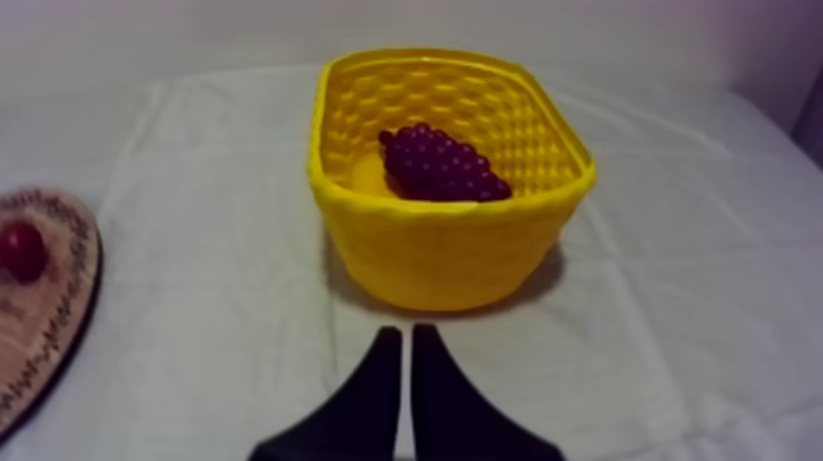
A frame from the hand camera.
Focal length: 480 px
Query: To slide the red fruit located at 23,255 to the nearest side edge of the photo, which way should it move, left or right?
Result: left
Query: If you cut the picture in two and binned the half without the red fruit located at 23,255, which half, right or left, did you bin?
Result: right
